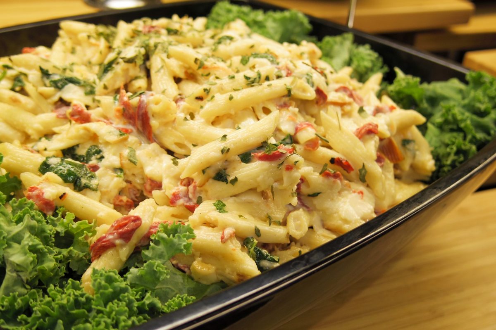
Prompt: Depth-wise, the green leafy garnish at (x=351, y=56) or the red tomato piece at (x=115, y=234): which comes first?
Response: the red tomato piece

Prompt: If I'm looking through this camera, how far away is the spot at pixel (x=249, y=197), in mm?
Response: 385 mm

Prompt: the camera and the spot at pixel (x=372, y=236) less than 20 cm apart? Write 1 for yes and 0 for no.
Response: 0

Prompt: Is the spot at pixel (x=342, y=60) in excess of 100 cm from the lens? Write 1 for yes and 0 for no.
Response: 0

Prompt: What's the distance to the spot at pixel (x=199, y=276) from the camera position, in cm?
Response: 36 cm

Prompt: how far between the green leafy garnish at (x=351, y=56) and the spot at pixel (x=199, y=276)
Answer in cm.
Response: 28 cm

